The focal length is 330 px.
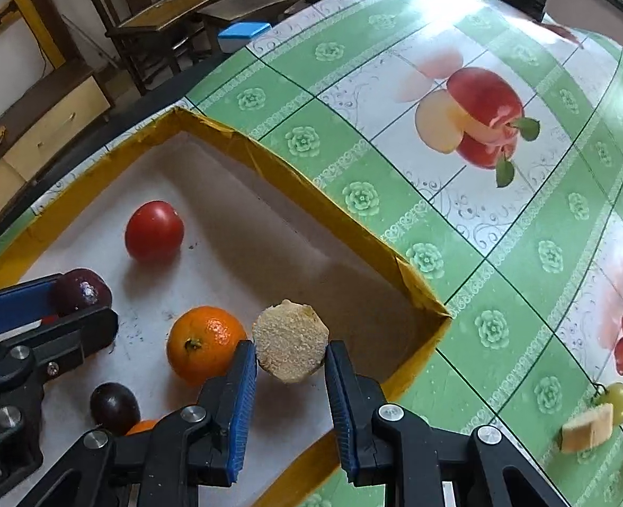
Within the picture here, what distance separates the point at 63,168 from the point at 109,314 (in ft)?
0.629

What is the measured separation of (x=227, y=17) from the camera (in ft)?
2.915

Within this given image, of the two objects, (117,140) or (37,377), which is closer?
(37,377)

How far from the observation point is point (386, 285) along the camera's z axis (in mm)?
131

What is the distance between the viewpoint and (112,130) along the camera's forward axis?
224mm

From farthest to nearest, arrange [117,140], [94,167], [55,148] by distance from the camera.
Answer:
[55,148] → [117,140] → [94,167]

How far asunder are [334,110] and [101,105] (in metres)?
1.612

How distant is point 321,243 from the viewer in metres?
0.161

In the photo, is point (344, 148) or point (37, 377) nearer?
point (37, 377)

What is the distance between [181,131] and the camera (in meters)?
0.183

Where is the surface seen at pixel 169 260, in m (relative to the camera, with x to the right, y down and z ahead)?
(-0.076, 0.003, 0.164)

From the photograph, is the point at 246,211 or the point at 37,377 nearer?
the point at 37,377

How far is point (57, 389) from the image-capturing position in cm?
13.4

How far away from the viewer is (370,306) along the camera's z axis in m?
0.149

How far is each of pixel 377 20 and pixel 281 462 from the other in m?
0.294

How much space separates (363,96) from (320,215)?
10.6 centimetres

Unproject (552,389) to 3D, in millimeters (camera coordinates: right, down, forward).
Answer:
(133, 70, 130)

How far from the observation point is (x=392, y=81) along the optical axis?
190 millimetres

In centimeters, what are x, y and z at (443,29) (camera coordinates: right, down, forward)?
(10.6, -17.3, 19.5)

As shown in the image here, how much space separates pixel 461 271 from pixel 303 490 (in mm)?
130

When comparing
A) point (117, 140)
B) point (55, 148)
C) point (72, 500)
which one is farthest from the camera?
point (55, 148)

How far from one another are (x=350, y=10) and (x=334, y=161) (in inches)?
5.81

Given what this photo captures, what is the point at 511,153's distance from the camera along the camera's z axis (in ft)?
0.586
